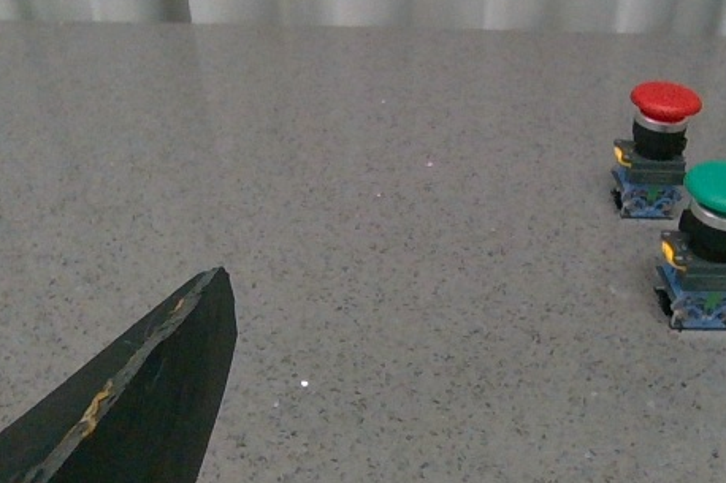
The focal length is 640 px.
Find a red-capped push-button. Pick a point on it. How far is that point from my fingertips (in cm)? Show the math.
Where the fingertips would meet: pixel (480, 265), depth ≈ 10.2 cm
Red-capped push-button: pixel (664, 102), depth ≈ 34.6 cm
Ahead = object depth - fingertip depth = 34.6 - 10.2 = 24.4 cm
Right of the fingertips ≈ 12.6 cm
Down from the fingertips ≈ -4.5 cm
Straight-line distance = √(ahead² + right² + down²) = √(24.4² + 12.6² + (-4.5)²) = 27.8 cm
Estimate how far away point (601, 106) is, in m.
0.52
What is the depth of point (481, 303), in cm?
31.5
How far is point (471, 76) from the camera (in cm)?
57.0
